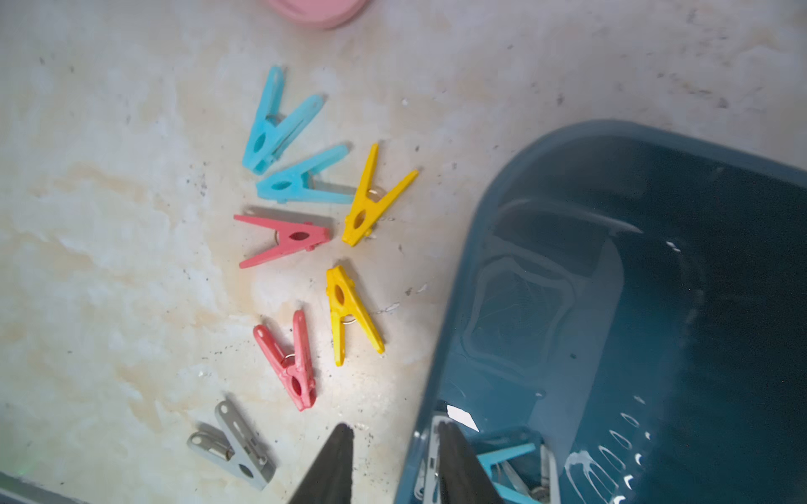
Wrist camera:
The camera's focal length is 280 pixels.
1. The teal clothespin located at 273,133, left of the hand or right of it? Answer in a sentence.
In the photo, the teal clothespin located at 273,133 is found to the left of the gripper.
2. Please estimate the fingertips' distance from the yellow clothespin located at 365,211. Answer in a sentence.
The yellow clothespin located at 365,211 sits 10.4 cm from the gripper's fingertips.
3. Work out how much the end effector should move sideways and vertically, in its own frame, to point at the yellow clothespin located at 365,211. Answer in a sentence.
The sideways and vertical offset from the gripper's axis to the yellow clothespin located at 365,211 is 2.0 cm to the left and 4.0 cm up.
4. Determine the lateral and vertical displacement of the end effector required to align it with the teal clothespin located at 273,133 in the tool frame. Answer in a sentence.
The alignment correction needed for the teal clothespin located at 273,133 in the gripper's frame is 7.3 cm to the left and 7.7 cm up.
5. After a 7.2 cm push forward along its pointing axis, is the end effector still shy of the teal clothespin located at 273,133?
yep
